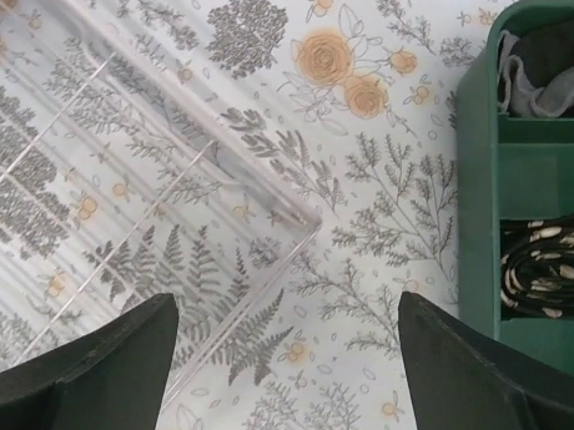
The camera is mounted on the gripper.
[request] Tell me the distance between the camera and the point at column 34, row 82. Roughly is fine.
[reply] 36 centimetres, roughly.
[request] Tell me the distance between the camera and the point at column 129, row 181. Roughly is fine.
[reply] 36 centimetres, roughly.
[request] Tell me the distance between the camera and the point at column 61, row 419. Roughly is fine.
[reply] 8 centimetres, roughly.
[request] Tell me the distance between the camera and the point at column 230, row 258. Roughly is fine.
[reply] 35 centimetres, roughly.
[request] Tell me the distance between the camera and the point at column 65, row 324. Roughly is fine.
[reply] 35 centimetres, roughly.
